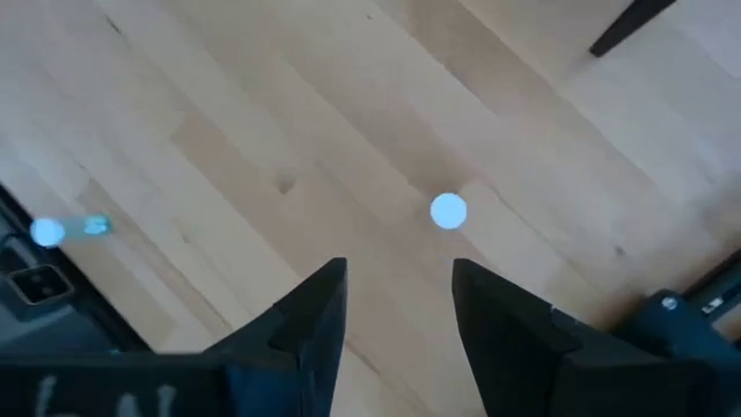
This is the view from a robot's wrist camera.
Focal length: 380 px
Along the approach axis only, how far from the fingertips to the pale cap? About 16.1 cm along the axis.
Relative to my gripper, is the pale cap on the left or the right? It's right for the pale cap.
